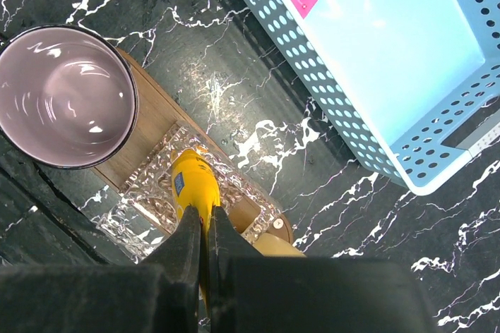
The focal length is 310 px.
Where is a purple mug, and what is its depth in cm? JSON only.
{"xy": [63, 92], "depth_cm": 25.9}
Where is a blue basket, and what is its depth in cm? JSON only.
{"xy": [400, 63], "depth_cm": 33.8}
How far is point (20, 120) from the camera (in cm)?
20.4
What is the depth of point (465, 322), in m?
0.440
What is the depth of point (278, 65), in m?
0.320
